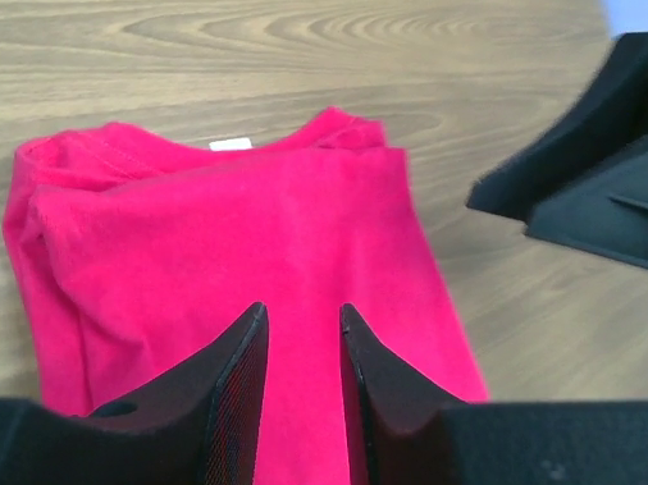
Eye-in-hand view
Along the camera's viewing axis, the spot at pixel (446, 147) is 39.9 cm out.
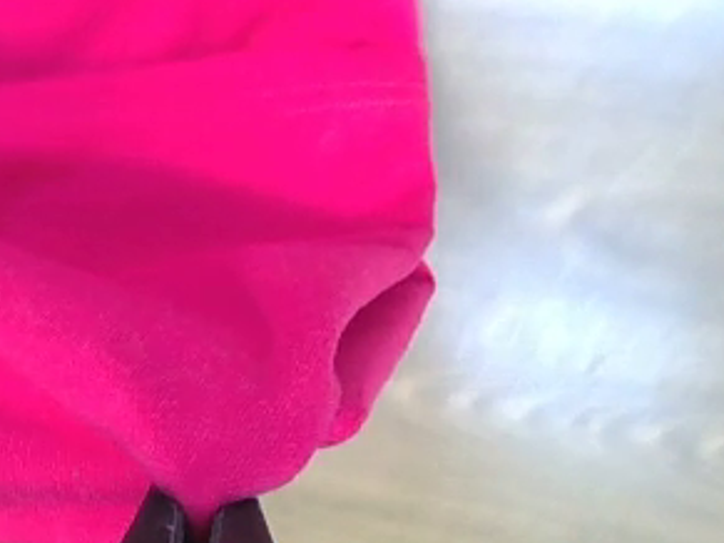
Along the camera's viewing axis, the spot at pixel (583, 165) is 32.0 cm out.
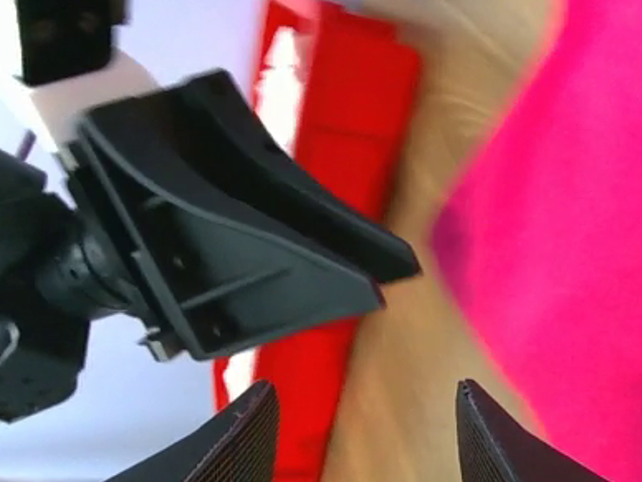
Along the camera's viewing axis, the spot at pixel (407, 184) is 42.9 cm out.
